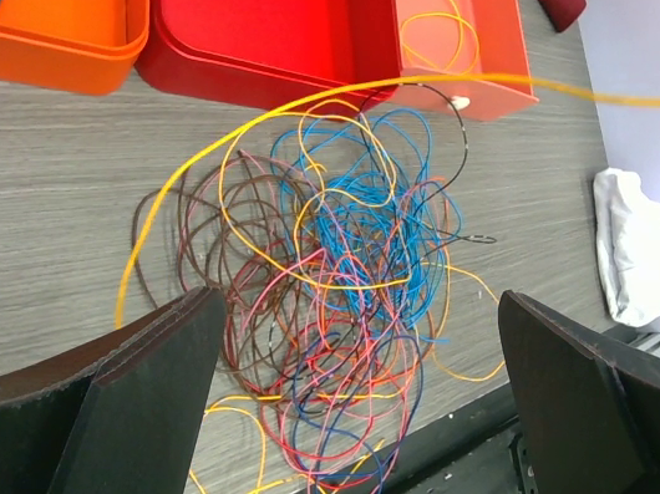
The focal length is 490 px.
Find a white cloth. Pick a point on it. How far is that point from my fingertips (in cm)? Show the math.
Where the fingertips would meet: pixel (360, 302), depth ≈ 14.9 cm
White cloth: pixel (631, 247), depth ≈ 63.2 cm
Forward = object depth − fingertip depth = 63.2 − 14.9 = 48.3 cm
Right of the fingertips ≈ 34.3 cm
Down from the fingertips ≈ -1.3 cm
Distance = √(forward² + right² + down²) = √(48.3² + 34.3² + (-1.3)²) = 59.3 cm
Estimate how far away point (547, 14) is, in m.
0.671
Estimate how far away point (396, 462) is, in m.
0.407
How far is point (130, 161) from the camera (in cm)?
30.3
